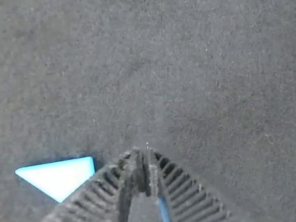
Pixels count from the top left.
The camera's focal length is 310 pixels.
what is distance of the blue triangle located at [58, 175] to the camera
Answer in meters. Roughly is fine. It's 0.15 m away.
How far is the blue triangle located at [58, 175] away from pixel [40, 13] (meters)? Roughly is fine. It comes to 0.08 m.
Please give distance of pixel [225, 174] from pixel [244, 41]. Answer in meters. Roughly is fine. approx 0.07 m
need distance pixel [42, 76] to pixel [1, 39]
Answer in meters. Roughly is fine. approx 0.03 m
